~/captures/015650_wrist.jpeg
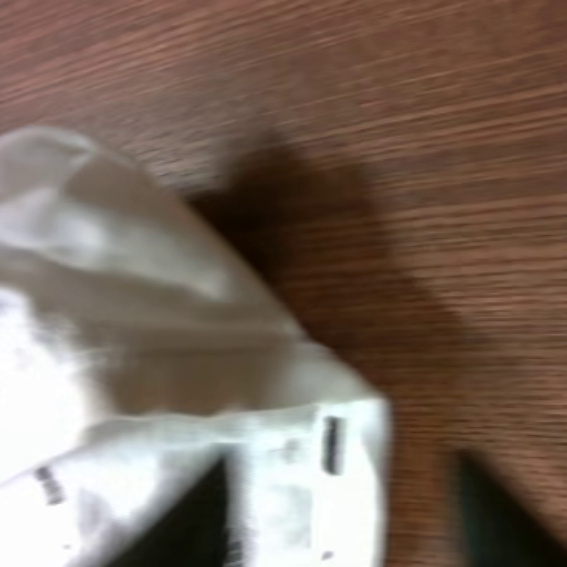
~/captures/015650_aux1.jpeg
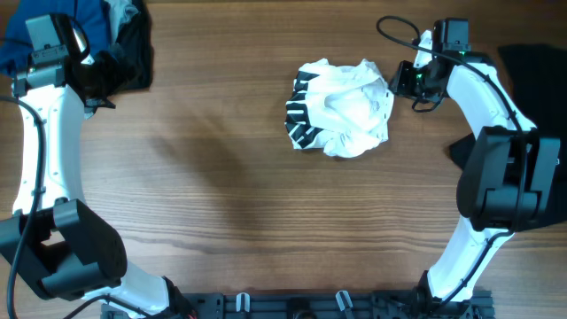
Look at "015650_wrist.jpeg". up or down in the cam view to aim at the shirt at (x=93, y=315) Go up to aim at the shirt at (x=93, y=315).
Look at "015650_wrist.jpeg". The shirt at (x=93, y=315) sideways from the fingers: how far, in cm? Around 5 cm to the left.
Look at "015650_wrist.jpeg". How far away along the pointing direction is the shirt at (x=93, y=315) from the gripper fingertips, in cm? About 1 cm.
